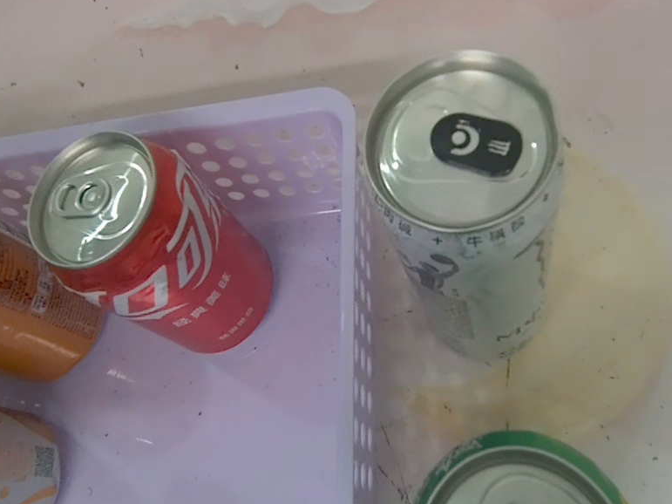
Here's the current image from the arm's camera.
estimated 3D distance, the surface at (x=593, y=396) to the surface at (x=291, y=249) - 167 mm
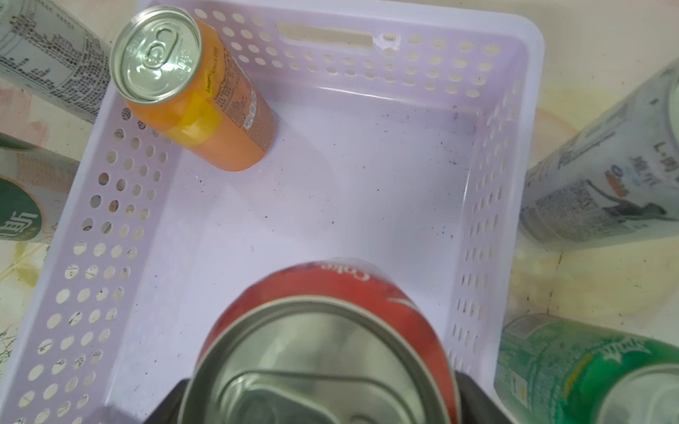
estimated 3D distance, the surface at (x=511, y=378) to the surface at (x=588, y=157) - 112 mm
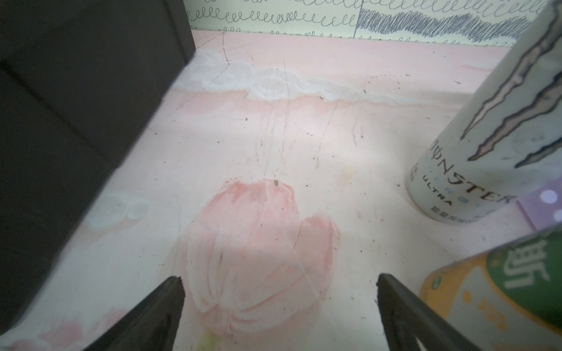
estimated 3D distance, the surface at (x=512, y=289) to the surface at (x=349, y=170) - 123 mm
